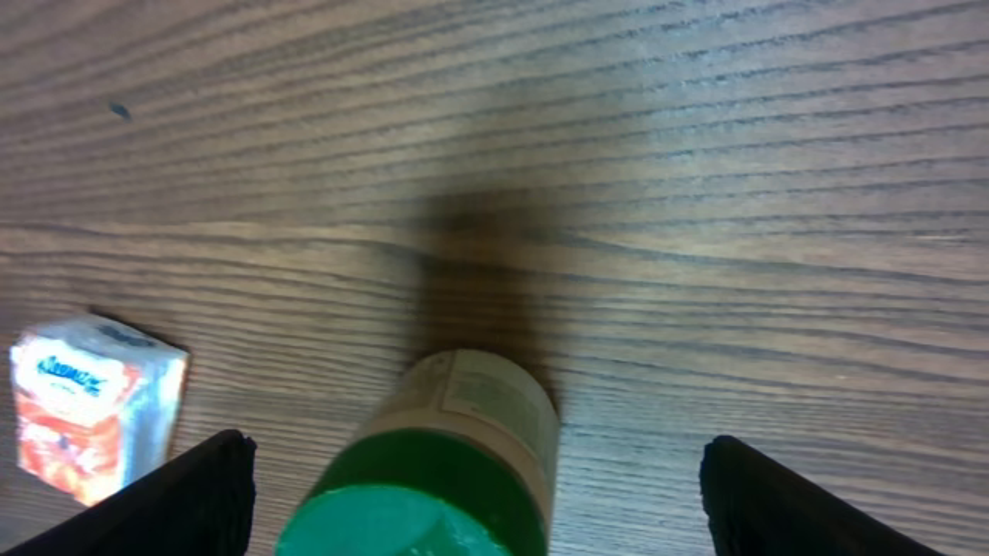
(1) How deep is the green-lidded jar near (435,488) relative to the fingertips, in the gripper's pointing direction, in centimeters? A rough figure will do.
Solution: 1 centimeter.
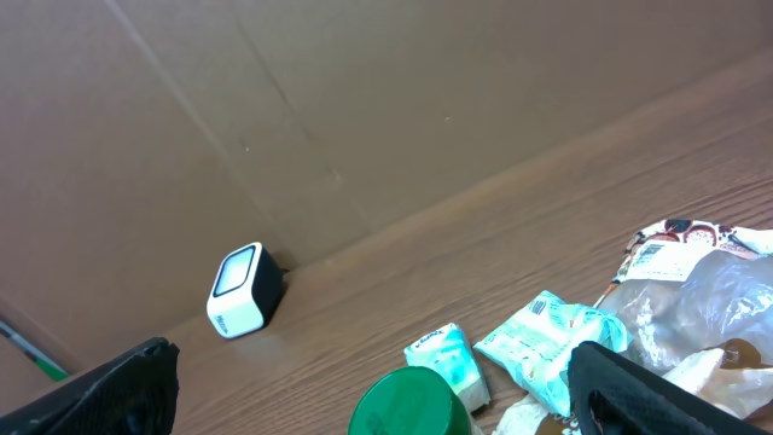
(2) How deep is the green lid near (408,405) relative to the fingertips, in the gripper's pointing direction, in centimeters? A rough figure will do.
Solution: 8 centimeters.
